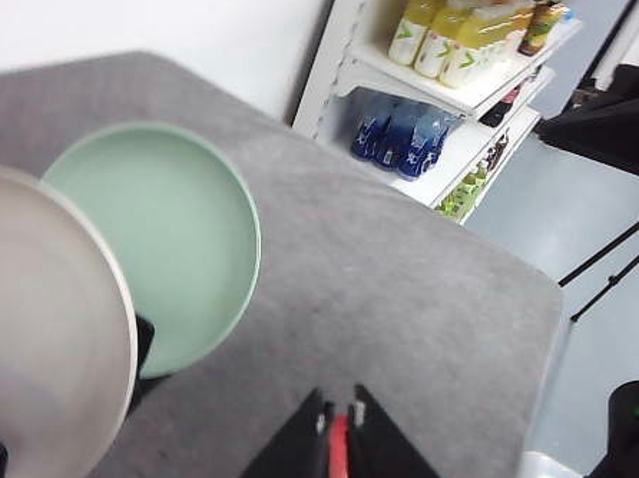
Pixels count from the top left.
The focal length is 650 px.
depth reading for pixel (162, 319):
54.2 cm
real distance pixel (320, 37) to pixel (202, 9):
58.1 cm
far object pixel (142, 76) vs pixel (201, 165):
Pixel (142, 76)
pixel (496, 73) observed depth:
205.7 cm
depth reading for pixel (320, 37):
180.2 cm
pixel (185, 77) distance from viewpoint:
112.9 cm
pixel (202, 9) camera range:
127.8 cm
